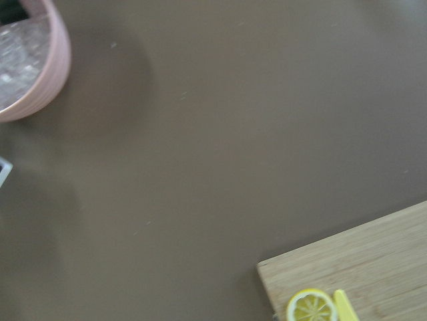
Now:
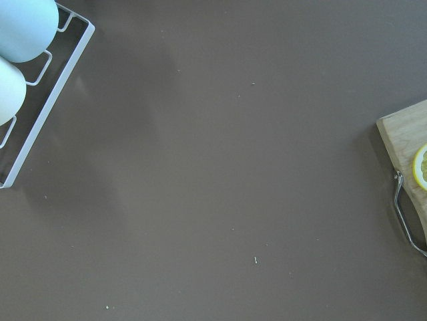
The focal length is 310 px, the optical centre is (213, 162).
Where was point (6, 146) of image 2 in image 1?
out of view
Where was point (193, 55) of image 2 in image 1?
[144, 162]
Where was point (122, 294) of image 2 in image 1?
out of view
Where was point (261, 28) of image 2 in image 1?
[206, 144]
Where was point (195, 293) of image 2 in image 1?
out of view
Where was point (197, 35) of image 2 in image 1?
[150, 145]
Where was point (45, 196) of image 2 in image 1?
out of view
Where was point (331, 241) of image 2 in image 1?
out of view
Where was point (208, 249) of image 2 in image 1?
out of view
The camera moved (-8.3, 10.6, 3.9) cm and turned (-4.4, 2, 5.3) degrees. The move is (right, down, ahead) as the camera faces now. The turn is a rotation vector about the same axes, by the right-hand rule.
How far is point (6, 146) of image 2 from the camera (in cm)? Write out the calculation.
Same point in image 1: out of view, so can't triangulate
Depth ~ 38.0 cm
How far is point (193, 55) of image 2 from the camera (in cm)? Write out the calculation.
Same point in image 1: (144, 162)
Lens distortion: small
Without the rotation = (144, 162) rotated by (4.4, -2, -5.3) degrees = (132, 145)
Disparity in y = 145 - 55 = 90 px
Pixels from centre = 145 - 162 = -17 px
Depth = (focal length * move down - pixels from centre * move ahead) / disparity = (310 * 10.6 - (-17) * 3.9) / 90 = (3286 - (-66.3)) / 90 = 3352.3 / 90 = 37.2 cm
